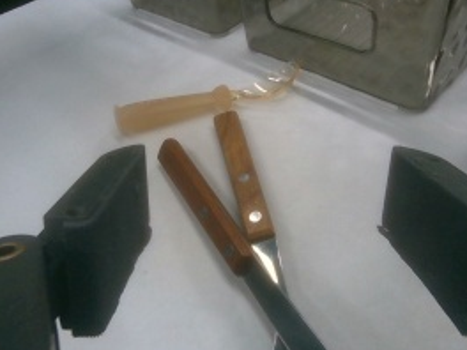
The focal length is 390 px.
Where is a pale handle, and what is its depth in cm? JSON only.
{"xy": [144, 115], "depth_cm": 26.0}
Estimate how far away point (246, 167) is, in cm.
20.9
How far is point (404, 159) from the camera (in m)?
0.091
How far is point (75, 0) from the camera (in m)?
0.464
